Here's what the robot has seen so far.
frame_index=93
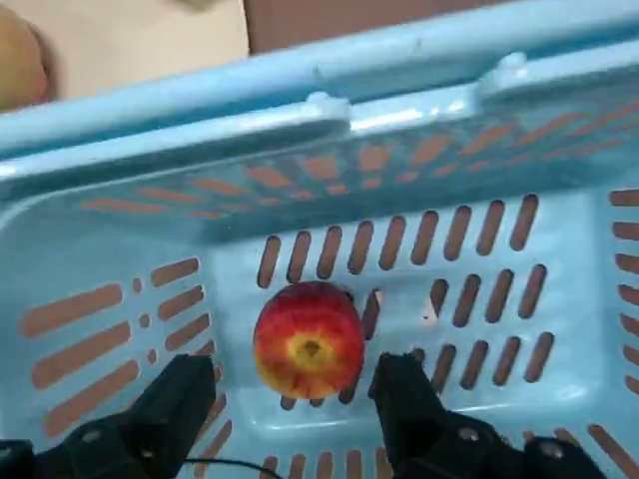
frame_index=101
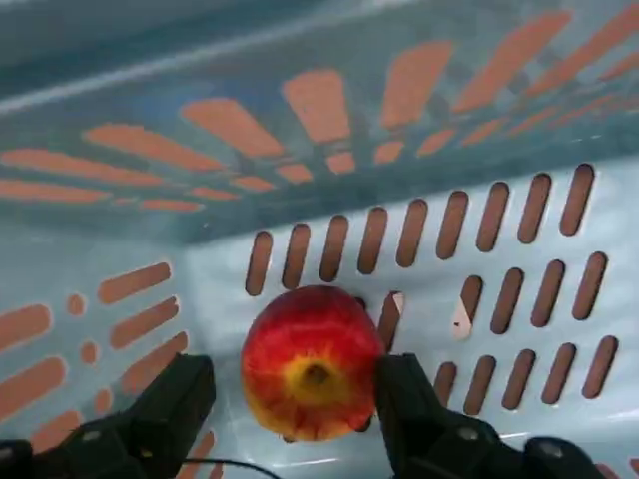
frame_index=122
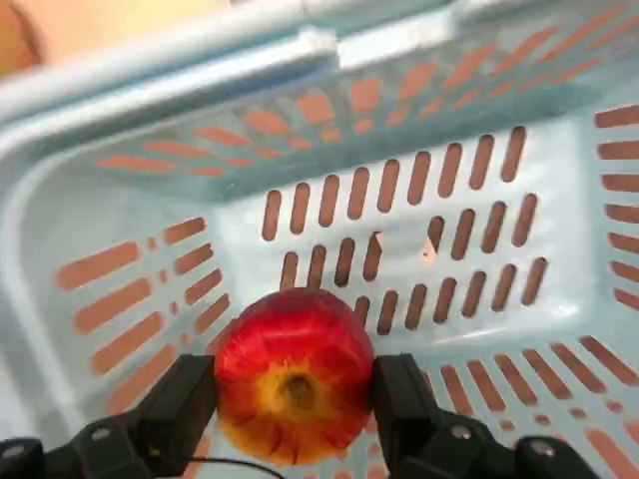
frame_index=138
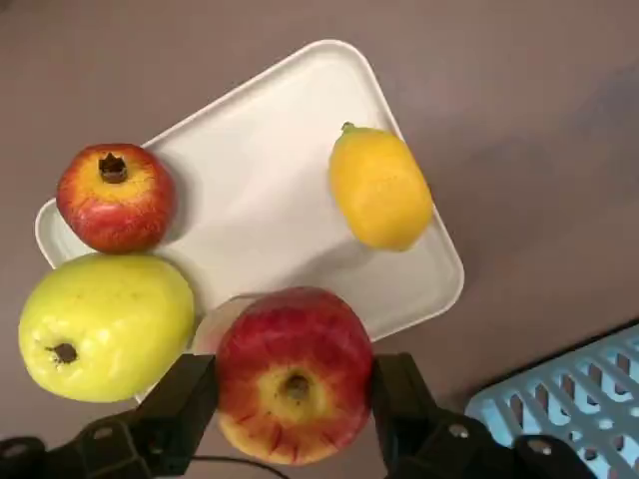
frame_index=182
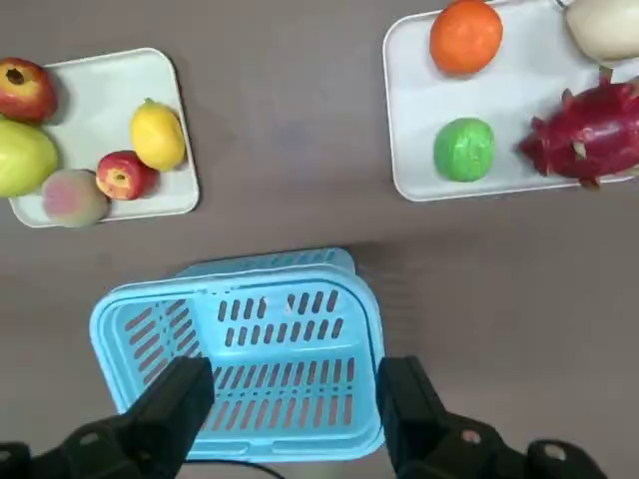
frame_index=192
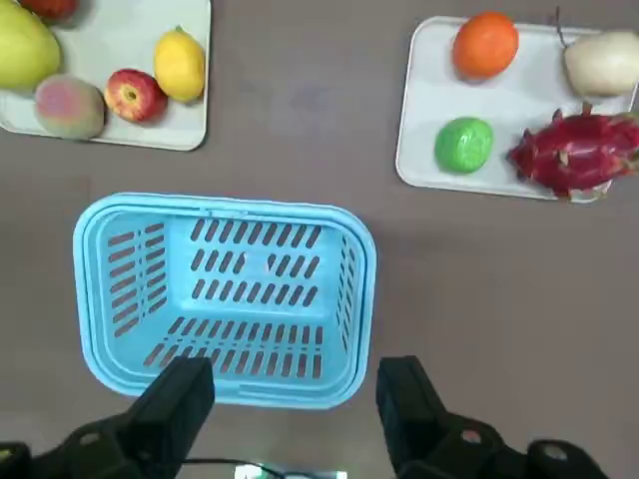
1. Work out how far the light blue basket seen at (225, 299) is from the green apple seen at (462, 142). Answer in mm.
407
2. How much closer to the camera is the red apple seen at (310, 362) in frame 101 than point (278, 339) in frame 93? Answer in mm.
52
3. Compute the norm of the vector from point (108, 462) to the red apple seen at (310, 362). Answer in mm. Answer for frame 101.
91
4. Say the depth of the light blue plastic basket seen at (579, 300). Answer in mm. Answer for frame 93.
254
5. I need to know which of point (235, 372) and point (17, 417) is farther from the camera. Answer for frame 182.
point (17, 417)
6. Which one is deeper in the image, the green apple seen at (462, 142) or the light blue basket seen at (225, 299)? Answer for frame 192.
light blue basket
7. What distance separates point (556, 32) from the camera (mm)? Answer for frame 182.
436
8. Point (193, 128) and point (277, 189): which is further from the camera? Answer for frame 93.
point (277, 189)
